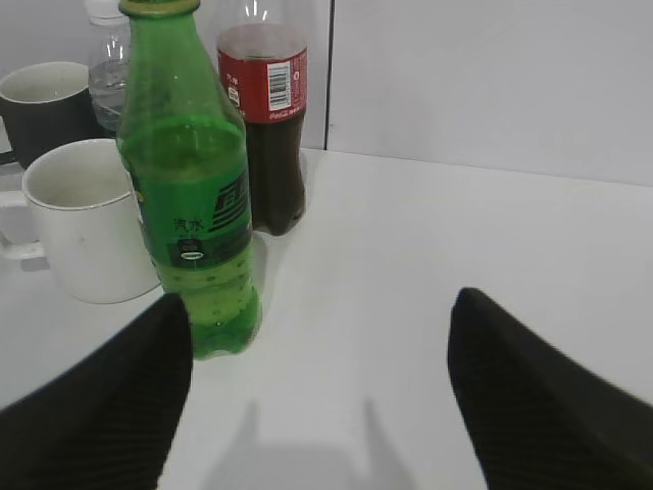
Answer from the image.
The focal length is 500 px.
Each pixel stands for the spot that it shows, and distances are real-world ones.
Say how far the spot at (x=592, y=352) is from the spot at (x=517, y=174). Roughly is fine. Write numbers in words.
nineteen centimetres

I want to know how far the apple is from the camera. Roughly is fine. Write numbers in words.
not in this picture

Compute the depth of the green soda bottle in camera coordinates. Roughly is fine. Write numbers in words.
twenty-one centimetres

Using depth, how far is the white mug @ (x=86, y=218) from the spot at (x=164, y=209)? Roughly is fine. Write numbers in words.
ten centimetres

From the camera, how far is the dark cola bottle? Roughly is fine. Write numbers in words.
thirty-two centimetres

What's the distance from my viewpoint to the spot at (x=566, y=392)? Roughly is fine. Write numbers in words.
eight centimetres

